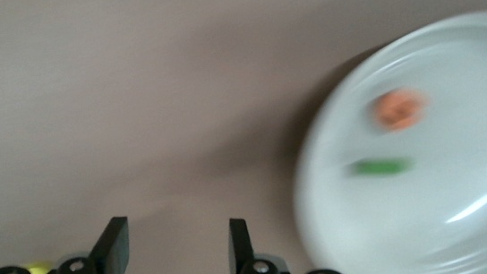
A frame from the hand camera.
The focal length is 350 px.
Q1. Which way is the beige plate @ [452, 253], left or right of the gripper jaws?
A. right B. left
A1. A

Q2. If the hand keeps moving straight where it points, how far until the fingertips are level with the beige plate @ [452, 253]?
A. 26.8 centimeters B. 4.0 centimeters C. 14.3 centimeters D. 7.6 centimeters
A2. D

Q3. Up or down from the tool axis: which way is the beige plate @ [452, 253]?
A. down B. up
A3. A

